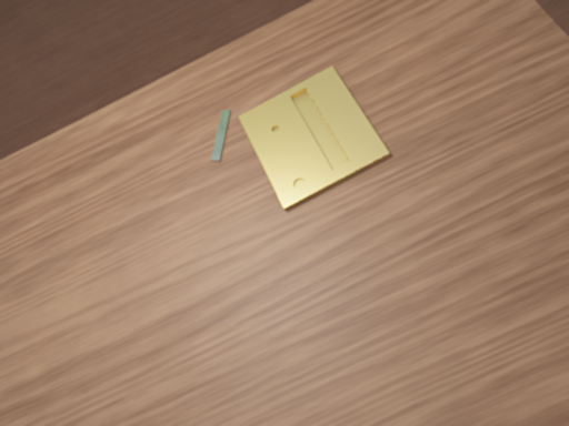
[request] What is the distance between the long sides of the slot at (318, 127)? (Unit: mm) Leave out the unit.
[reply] 20
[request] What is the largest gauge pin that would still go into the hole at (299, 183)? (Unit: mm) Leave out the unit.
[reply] 12
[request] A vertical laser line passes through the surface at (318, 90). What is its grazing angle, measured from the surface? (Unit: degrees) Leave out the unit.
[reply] 90
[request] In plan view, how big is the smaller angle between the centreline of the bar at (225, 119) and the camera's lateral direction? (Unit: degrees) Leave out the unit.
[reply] 82
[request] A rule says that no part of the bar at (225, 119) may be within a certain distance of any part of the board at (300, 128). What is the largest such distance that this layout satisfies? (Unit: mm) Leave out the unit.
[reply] 14
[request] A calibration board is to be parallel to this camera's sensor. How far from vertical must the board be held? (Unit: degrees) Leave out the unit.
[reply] 63
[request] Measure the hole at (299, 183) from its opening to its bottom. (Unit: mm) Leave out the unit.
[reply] 3
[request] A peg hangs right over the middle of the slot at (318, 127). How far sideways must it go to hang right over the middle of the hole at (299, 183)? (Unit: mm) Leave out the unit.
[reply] 67
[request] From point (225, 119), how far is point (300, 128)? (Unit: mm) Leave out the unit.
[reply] 94
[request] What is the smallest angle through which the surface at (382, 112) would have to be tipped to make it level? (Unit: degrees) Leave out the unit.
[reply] 0
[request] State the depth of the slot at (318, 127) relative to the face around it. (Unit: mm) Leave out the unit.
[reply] 7
